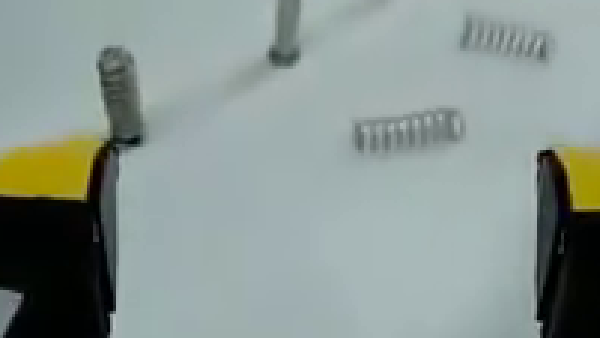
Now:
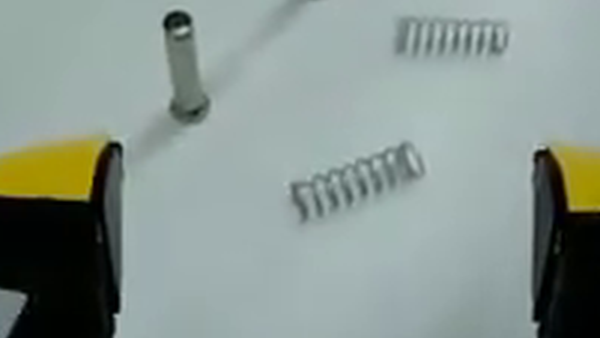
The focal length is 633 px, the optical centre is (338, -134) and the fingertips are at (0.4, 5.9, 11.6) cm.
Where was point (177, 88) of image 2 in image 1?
[278, 34]
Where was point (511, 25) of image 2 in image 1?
[558, 37]
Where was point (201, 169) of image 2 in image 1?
[280, 109]
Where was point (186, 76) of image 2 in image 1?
[288, 24]
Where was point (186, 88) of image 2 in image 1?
[285, 36]
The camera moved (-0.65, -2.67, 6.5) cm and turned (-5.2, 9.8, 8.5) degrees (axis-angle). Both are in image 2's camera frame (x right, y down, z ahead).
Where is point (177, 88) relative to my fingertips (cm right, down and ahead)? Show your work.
Match in image 1: (278, 34)
Lens distortion: too large to triangulate
Depth by eye ~ 23.3 cm
Right of the camera ~ -6.3 cm
Down from the camera ~ 8.7 cm
From the fingertips = (right, down, depth) - fingertips = (-6.3, 8.7, 23.3) - (0.4, 5.9, 11.6) = (-6.7, 2.8, 11.7) cm
Between the fingers? no
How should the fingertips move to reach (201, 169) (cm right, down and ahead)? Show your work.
Match in image 1: (280, 109)
Lens distortion: too large to triangulate
Depth by eye ~ 22.7 cm
Right of the camera ~ -5.4 cm
Down from the camera ~ 12.0 cm
From the fingertips = (right, down, depth) - fingertips = (-5.4, 12.0, 22.7) - (0.4, 5.9, 11.6) = (-5.8, 6.1, 11.1) cm
Between the fingers? no
